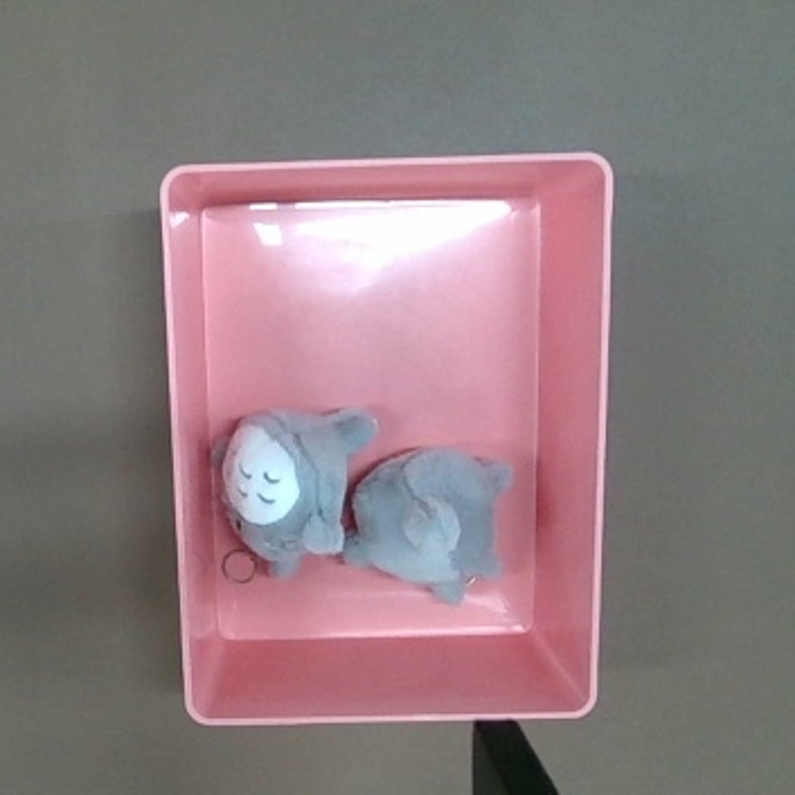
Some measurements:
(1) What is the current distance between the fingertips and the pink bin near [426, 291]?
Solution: 444 millimeters
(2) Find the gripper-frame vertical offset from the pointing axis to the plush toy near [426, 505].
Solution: 31 millimeters down
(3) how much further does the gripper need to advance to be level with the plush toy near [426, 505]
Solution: 347 millimeters
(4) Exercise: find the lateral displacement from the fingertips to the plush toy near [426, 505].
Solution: 104 millimeters right
